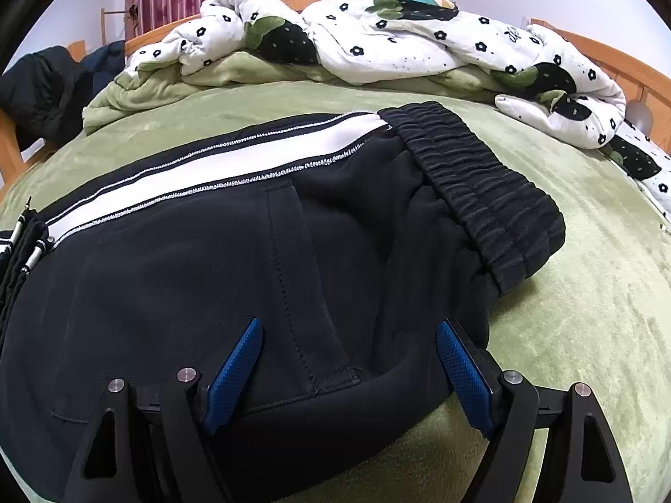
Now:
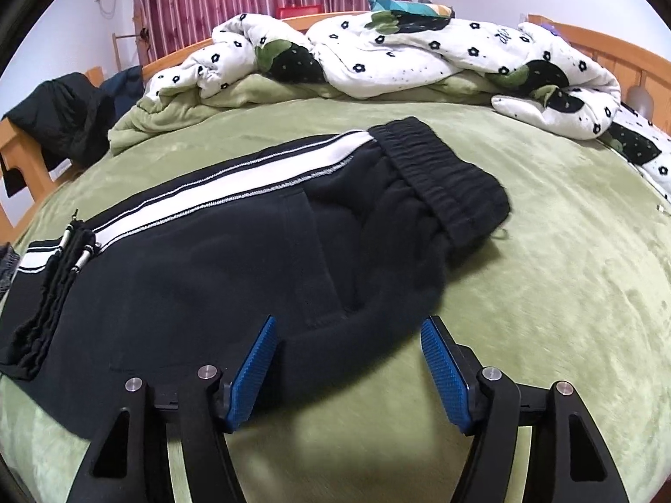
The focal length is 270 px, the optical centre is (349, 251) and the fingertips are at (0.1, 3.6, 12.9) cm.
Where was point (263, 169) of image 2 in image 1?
[243, 153]
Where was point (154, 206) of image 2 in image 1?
[112, 195]
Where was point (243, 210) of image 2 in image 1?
[213, 205]
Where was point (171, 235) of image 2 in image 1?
[127, 233]
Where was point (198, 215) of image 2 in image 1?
[159, 208]
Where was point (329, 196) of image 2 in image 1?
[328, 197]
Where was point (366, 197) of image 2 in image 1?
[379, 203]
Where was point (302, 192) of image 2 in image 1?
[291, 186]
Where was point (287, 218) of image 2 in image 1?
[269, 220]
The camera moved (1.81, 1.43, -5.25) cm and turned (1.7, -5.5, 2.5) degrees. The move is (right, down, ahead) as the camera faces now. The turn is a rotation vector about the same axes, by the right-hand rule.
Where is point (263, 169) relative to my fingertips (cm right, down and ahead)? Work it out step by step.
Same point in image 1: (243, 153)
Lens distortion: too large to triangulate
Depth ≈ 24.9 cm
Right of the camera ≈ -8.5 cm
Down from the camera ≈ -8.1 cm
From the fingertips = (right, down, depth) - fingertips = (-8.5, -8.1, 24.9) - (0.1, 3.6, 12.9) = (-8.6, -11.7, 12.0) cm
Is that point where the fingertips would close? no
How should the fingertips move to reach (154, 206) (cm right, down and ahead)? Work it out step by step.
Same point in image 1: (112, 195)
Lens distortion: too large to triangulate
Depth ≈ 23.9 cm
Right of the camera ≈ -21.6 cm
Down from the camera ≈ -5.0 cm
From the fingertips = (right, down, depth) - fingertips = (-21.6, -5.0, 23.9) - (0.1, 3.6, 12.9) = (-21.7, -8.6, 11.0) cm
Is that point where the fingertips would close? no
